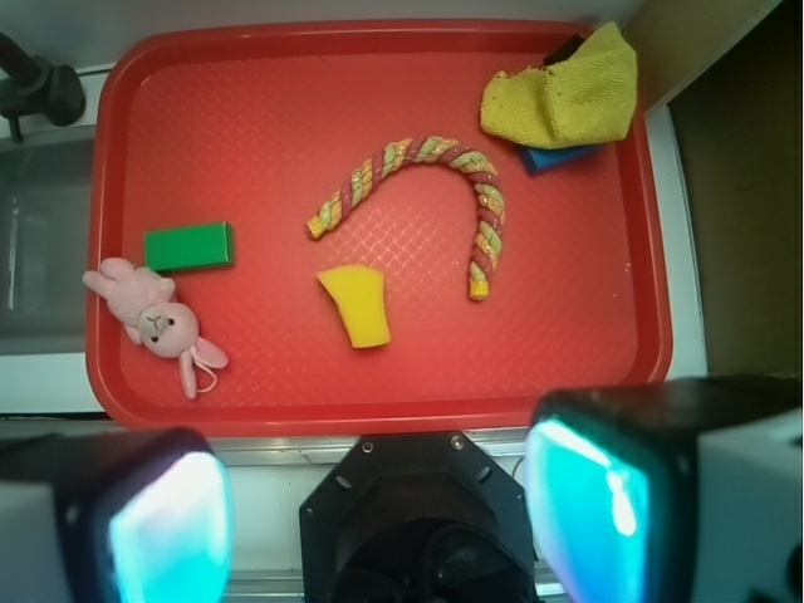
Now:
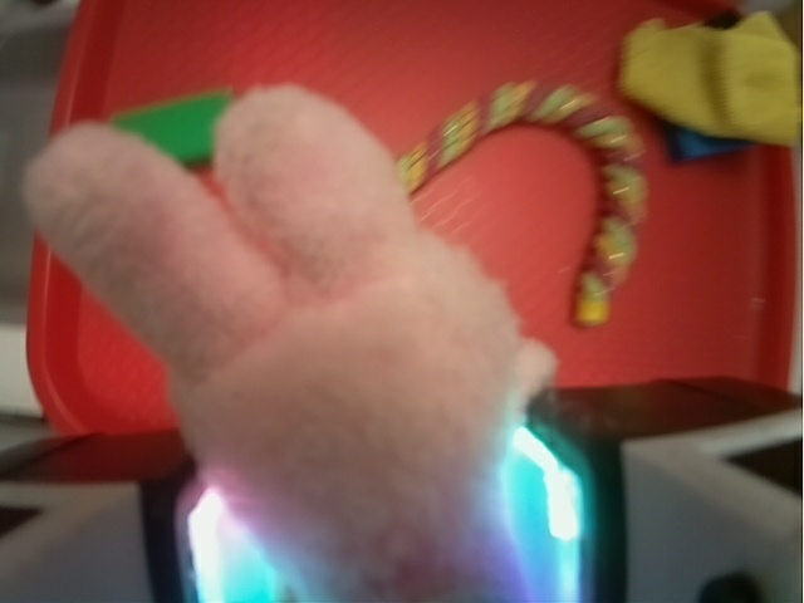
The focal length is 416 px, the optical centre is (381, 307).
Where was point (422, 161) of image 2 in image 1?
[339, 203]
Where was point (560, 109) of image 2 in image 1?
[436, 150]
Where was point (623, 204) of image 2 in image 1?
[491, 209]
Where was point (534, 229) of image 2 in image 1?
[429, 237]
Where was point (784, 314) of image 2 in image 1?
[650, 270]
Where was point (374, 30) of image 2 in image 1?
[300, 121]
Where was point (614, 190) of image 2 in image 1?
[482, 201]
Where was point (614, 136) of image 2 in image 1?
[477, 162]
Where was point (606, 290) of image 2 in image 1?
[483, 273]
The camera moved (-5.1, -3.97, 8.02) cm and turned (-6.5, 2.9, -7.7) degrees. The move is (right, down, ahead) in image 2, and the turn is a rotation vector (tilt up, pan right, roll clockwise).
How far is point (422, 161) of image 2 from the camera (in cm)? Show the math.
Match in image 1: (339, 203)
Lens distortion: small
Without the rotation = (339, 203) rotated by (6.5, -2.9, 7.7) degrees = (334, 144)
Parallax in x = 334 − 422 = -88 px
Pixels from centre = 334 − 381 = -47 px
Depth = (focal length × move right − pixels from centre × move ahead) / parallax = (416 × (-5.1) − (-47) × 8.02) / (-88) = (-2121.6 − (-376.94)) / (-88) = -1744.66 / (-88) = 19.8 cm
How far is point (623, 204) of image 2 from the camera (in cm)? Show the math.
Match in image 1: (491, 209)
Lens distortion: small
Without the rotation = (491, 209) rotated by (6.5, -2.9, 7.7) degrees = (487, 174)
Parallax in x = 487 − 623 = -136 px
Pixels from centre = 487 − 381 = 106 px
Depth = (focal length × move right − pixels from centre × move ahead) / parallax = (416 × (-5.1) − 106 × 8.02) / (-136) = (-2121.6 − 850.12) / (-136) = -2971.72 / (-136) = 21.9 cm
